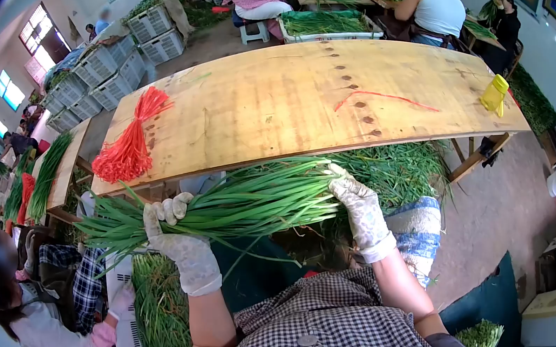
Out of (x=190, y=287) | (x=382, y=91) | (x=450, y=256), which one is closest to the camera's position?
(x=190, y=287)

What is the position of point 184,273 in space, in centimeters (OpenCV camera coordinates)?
(-14.5, 15.1, 28.4)

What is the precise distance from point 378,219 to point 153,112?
2.278 feet

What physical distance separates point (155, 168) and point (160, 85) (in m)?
0.405

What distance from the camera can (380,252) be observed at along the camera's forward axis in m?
0.282

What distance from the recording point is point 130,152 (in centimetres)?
50.3

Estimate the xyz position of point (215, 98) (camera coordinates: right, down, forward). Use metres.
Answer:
(-0.180, -0.216, 0.578)

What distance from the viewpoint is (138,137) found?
546 mm

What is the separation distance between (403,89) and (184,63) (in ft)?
7.711

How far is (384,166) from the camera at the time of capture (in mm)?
977

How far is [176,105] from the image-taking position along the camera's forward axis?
599mm

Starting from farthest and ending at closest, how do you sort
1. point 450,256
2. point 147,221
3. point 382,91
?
point 450,256
point 382,91
point 147,221

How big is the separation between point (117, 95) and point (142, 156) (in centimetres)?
208.2

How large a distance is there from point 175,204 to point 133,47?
9.040 feet

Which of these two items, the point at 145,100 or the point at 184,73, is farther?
the point at 184,73

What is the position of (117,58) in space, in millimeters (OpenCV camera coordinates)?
(-1726, -1268, 1588)

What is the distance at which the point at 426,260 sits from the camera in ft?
1.352

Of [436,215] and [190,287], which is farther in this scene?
[436,215]

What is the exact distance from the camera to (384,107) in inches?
18.87

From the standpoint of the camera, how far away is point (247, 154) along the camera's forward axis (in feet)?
1.544

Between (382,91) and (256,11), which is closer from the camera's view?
(382,91)

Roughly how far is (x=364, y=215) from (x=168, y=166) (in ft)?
1.478

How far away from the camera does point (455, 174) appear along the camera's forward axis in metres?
0.905
